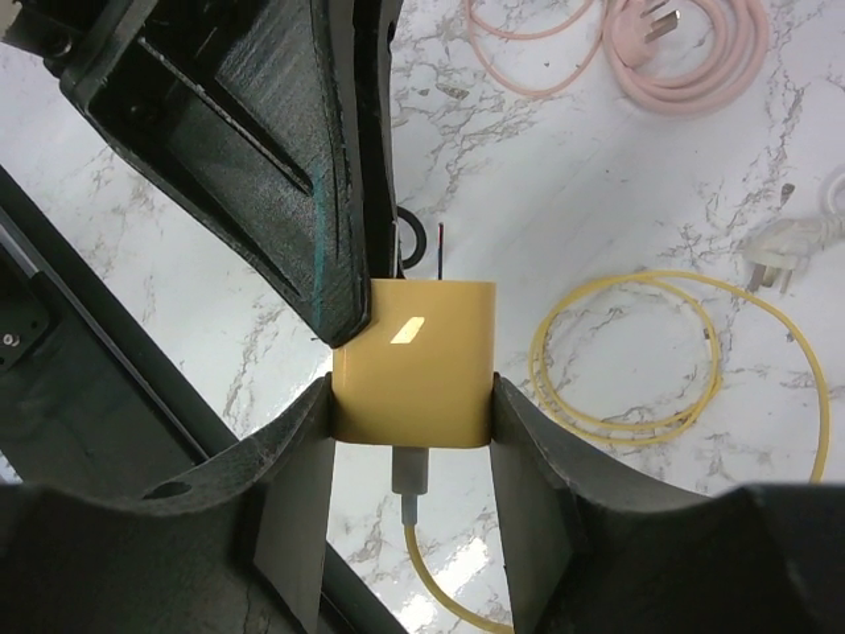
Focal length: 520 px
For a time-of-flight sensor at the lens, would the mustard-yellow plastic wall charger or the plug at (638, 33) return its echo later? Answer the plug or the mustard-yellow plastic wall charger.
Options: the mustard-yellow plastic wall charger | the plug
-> the plug
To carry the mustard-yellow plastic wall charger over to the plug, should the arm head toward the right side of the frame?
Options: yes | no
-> yes
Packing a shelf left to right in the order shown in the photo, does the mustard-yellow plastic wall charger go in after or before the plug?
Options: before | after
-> before
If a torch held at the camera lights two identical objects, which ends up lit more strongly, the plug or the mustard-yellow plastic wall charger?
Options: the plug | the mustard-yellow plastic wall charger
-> the mustard-yellow plastic wall charger
